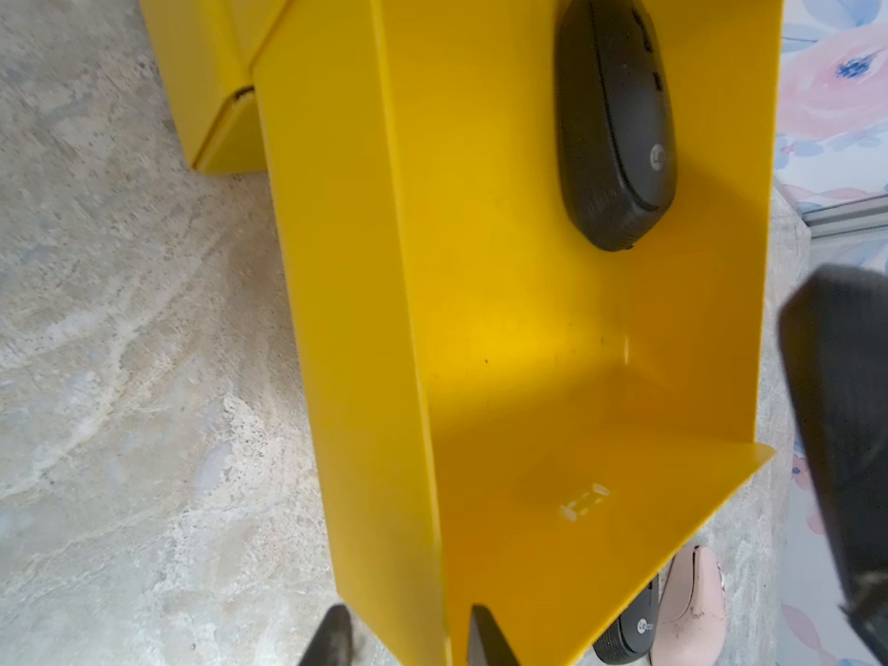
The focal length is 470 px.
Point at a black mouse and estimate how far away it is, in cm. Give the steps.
Position in the image: (612, 104)
Endpoints: (557, 114), (669, 108)
Span in the image = sqrt((669 - 557)**2 + (114 - 108)**2) = 112 px
Physical span ~ 4.5 cm
Depth = focal length * physical span / span in the image = 470 * 4.5 / 112 = 18.9 cm
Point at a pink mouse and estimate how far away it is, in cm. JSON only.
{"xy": [692, 614], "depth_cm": 38.0}
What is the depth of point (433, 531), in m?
0.097
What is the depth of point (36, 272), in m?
0.157
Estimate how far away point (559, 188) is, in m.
0.198
